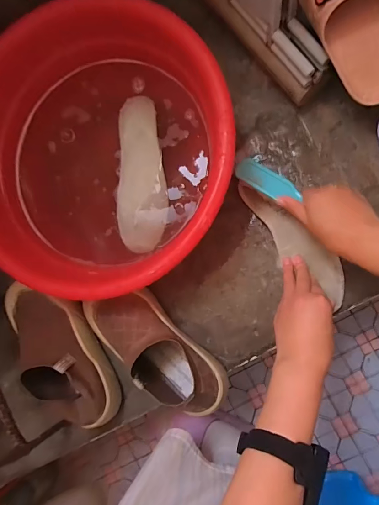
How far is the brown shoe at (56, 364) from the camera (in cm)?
51.9
